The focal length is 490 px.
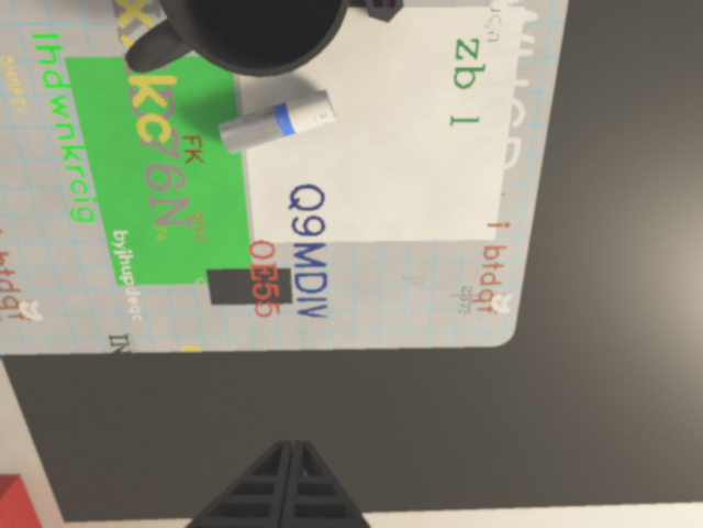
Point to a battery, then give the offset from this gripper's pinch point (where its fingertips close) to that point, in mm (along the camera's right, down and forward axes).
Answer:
(277,121), offset (-28, -125, 159)

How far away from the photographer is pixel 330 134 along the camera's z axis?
0.971 ft

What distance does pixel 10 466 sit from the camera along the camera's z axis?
1277 millimetres

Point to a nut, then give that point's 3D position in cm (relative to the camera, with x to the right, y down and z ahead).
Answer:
(383, 15), at (1.7, -13.2, 26.0)

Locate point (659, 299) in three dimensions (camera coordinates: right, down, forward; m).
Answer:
(0.222, 0.026, 0.352)

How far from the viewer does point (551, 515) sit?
140.6 centimetres

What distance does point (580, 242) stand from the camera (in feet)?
1.086

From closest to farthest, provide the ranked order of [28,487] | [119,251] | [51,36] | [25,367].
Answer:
[51,36] < [119,251] < [25,367] < [28,487]

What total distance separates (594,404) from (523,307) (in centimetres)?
11.5

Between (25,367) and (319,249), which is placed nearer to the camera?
(319,249)

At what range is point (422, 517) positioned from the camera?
4.581 ft

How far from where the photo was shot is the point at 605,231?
0.328 m

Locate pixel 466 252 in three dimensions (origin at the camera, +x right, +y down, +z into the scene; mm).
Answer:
(78, -8, 331)

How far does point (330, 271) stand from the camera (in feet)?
1.099

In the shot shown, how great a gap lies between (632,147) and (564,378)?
0.586ft

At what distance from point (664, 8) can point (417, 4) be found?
13.8 centimetres

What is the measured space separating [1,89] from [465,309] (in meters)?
0.320

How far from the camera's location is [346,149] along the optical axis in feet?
0.984
